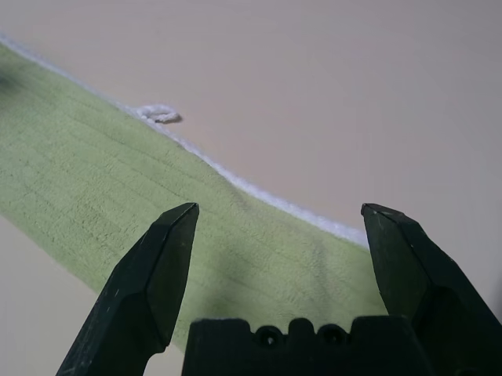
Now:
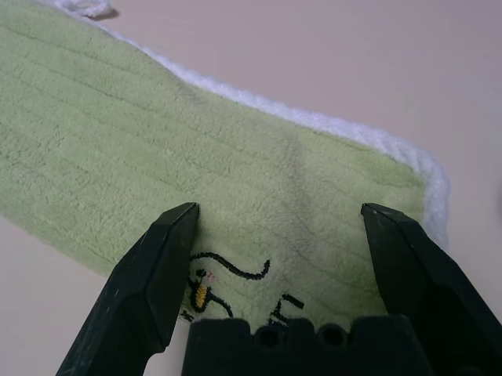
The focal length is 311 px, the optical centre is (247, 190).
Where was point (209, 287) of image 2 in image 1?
hidden
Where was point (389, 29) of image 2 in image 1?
[397, 147]
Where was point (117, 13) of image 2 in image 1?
[181, 119]
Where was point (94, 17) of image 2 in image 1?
[163, 121]
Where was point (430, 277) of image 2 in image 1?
on the gripper
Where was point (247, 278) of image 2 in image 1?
hidden
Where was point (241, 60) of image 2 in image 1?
[276, 166]
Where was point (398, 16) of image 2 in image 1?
[405, 136]
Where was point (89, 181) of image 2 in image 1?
hidden
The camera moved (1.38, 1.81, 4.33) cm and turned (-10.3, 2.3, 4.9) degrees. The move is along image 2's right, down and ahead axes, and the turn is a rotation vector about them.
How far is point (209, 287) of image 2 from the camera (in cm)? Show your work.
Match in image 1: hidden, so can't triangulate
Depth by eye ~ 12.1 cm
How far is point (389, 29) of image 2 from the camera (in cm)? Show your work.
Match in image 1: (397, 147)
Lens distortion: small
Corrected for the turn = (397, 147) rotated by (10.3, -2.3, -4.9) degrees = (382, 77)
Parallax in y = 77 - 29 = 48 px
Pixels from centre = 77 - 190 = -113 px
Depth = (focal length * move down - pixels from centre * move ahead) / parallax = (311 * 1.81 - (-113) * 4.33) / 48 = (562.91 - (-489.29)) / 48 = 1052.2 / 48 = 21.9 cm
